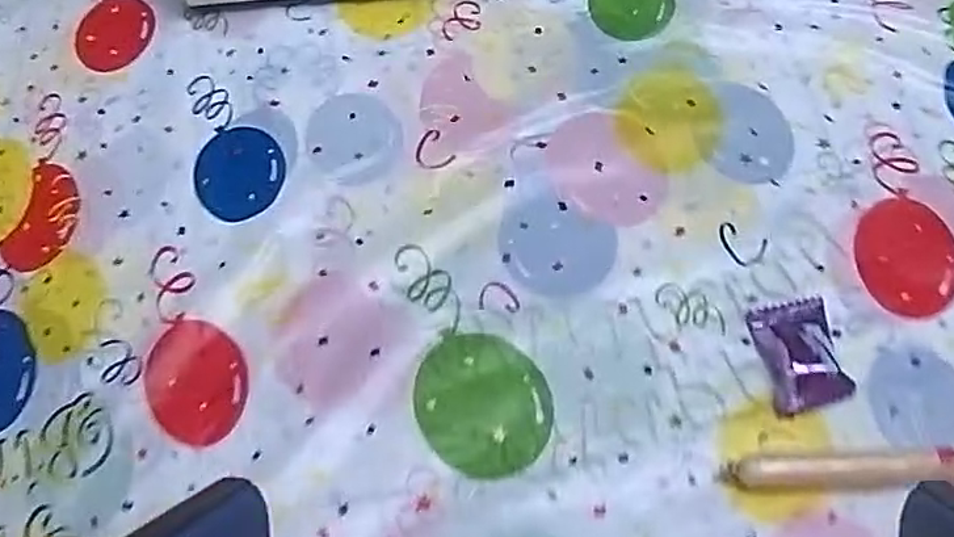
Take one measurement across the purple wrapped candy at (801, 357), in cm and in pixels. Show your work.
True span ≈ 4.0 cm
Edge pixels: (781, 302), (820, 408)
Apparent span = √((820 − 781)² + (408 − 302)²) = 113 px
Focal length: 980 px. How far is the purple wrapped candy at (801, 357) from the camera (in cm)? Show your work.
Distance from the camera = focal length × true span ÷ apparent span = 980 × 4.0 ÷ 113 = 34.7 cm
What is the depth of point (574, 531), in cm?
30.2
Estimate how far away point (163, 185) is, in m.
0.36
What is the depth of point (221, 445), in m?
0.31
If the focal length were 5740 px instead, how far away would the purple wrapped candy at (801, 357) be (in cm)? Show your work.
Distance from the camera = focal length × true span ÷ apparent span = 5740 × 4.0 ÷ 113 = 203.2 cm
